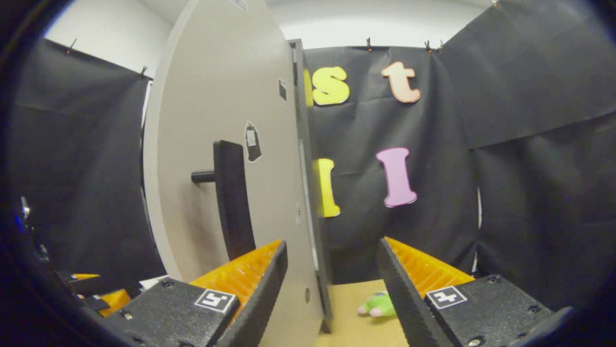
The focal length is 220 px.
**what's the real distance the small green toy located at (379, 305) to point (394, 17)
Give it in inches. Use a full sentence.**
As the crow flies, the small green toy located at (379, 305) to point (394, 17) is 78.5 inches.

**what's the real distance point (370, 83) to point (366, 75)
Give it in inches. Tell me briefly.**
As the crow flies, point (370, 83) to point (366, 75) is 2.9 inches.

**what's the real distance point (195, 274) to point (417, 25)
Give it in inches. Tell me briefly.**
As the crow flies, point (195, 274) to point (417, 25) is 75.1 inches.

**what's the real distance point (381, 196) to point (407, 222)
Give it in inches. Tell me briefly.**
As the crow flies, point (381, 196) to point (407, 222) is 8.0 inches.

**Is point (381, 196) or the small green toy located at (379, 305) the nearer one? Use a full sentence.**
Of the small green toy located at (379, 305) and point (381, 196), the one nearer the lens is the small green toy located at (379, 305).

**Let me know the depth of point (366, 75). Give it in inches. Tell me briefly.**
The z-distance from the camera to point (366, 75) is 41.6 inches.

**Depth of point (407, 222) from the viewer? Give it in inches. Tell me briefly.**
Point (407, 222) is at a depth of 36.8 inches.

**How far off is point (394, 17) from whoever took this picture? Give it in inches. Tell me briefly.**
In camera coordinates, point (394, 17) has a depth of 44.5 inches.

